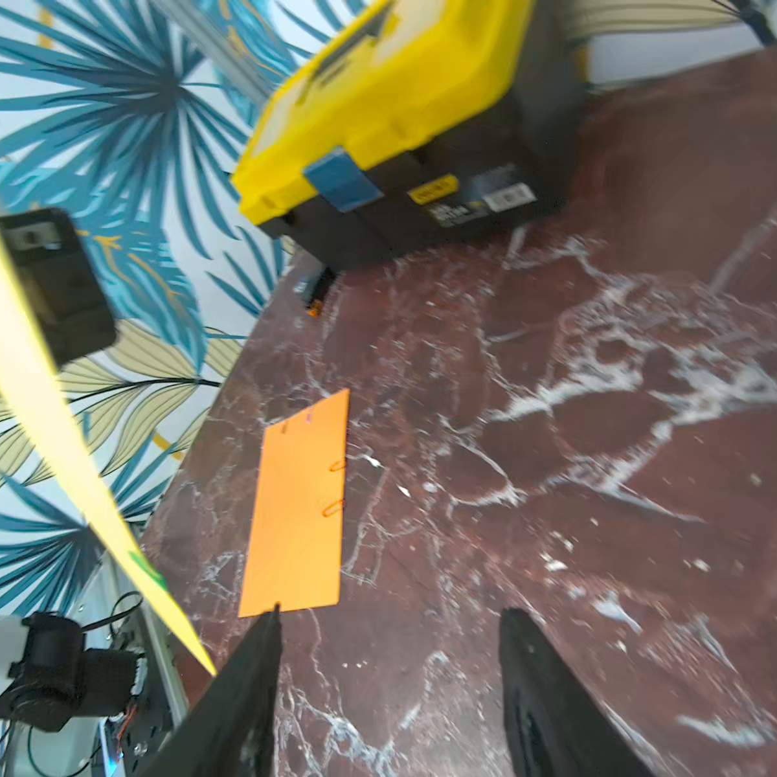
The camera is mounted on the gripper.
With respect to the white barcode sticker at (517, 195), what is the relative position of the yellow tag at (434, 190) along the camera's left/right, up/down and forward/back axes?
Left: 0.071 metres; up: 0.013 metres; forward: 0.021 metres.
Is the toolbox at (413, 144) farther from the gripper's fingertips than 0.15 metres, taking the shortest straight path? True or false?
True.
